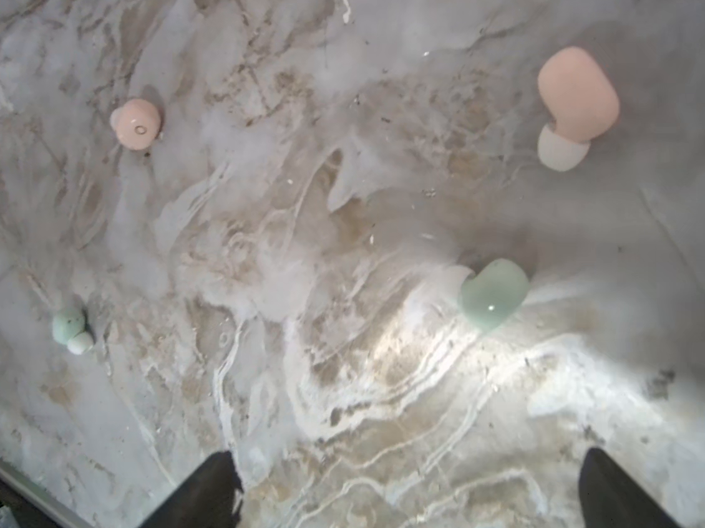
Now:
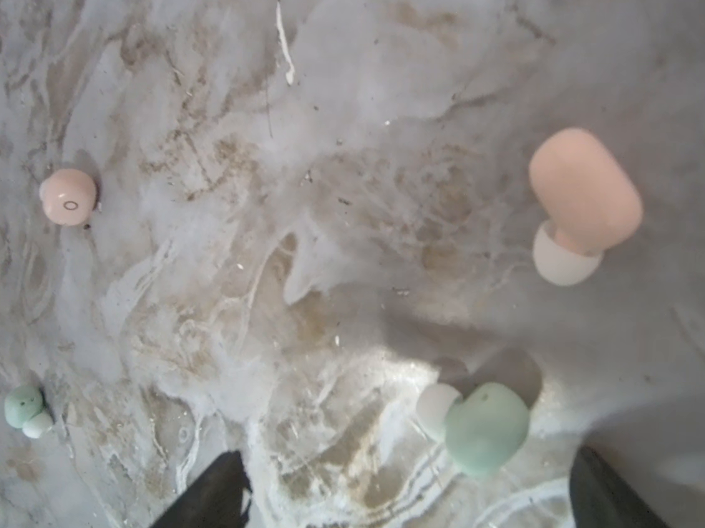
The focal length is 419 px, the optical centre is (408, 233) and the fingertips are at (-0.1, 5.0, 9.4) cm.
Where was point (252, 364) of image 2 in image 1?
[294, 267]
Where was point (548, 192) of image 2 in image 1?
[551, 93]
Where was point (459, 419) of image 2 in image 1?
[470, 291]
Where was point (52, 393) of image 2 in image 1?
[95, 315]
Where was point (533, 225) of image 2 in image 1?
[538, 130]
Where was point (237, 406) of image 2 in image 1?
[277, 307]
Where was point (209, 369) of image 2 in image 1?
[253, 276]
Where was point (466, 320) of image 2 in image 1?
[481, 212]
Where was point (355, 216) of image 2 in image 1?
[394, 132]
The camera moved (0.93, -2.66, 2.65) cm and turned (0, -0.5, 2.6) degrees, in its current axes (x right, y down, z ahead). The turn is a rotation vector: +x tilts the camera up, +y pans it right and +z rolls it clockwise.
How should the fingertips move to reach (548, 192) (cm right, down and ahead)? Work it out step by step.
Same point in image 1: (551, 93)
Lens distortion: small, but non-square pixels can throw off triangulation
Depth: about 7.6 cm
Right of the camera = (x - centre x) * depth / focal length = (548 - 408) * 7.6 / 419 = 2.5 cm
Down from the camera = (y - centre y) * depth / focal length = (192 - 233) * 7.6 / 419 = -0.7 cm
Offset = (right, down, depth) - fingertips = (2.5, -0.7, 7.6) - (-0.1, 5.0, 9.4) = (2.6, -5.7, -1.8) cm
Between the fingers? no
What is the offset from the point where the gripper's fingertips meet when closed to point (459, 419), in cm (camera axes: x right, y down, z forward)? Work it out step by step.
Same point in image 1: (470, 291)
Lens distortion: small
Corrected for the turn = (470, 291) rotated by (0, 0.5, -2.6) degrees = (476, 288)
Shift in y = 288 - 419 = -131 px
Pixels from centre = 288 - 233 = 55 px
Depth = (focal length * move down - pixels from centre * move ahead) / shift = (419 * (-2.66) - 55 * 2.65) / (-131) = (-1114.54 - 145.75) / (-131) = -1260.29 / (-131) = 9.6 cm
Right of the camera: about 1.2 cm
Down from the camera: about 4.0 cm
Offset = (right, down, depth) - fingertips = (1.2, 4.0, 9.6) - (-0.1, 5.0, 9.4) = (1.3, -1.0, 0.2) cm
Between the fingers? maybe
